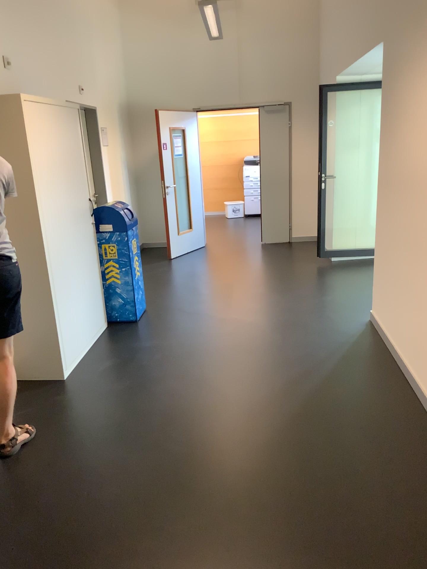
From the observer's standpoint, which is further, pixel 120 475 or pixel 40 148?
pixel 40 148

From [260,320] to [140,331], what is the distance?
1.06 m

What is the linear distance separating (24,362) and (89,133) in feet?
6.26

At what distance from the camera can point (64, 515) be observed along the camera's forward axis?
209cm

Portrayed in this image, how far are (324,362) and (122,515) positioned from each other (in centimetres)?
180

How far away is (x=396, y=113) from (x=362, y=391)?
1.81 meters

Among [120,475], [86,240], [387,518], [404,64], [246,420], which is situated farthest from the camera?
[86,240]

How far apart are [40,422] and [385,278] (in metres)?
2.56

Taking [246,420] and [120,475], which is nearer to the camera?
[120,475]

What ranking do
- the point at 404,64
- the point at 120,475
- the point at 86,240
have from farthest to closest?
the point at 86,240 > the point at 404,64 > the point at 120,475

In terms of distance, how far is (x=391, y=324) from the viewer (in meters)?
3.43

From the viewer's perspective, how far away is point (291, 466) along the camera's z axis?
7.60ft

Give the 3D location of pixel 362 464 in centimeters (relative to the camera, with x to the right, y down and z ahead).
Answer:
(72, 89, 231)

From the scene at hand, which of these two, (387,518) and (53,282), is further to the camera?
(53,282)

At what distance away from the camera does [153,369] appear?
3.42m

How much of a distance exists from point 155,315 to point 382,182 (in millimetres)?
2320

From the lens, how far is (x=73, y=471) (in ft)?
7.81

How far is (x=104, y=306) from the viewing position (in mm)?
4270

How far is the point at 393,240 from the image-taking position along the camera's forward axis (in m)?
3.37

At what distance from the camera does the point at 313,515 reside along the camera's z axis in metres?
2.01

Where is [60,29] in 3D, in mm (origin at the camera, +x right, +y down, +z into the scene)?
(-1505, -2478, 4613)

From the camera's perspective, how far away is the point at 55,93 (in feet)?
14.5

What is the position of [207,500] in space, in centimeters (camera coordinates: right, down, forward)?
(-3, 98, 214)
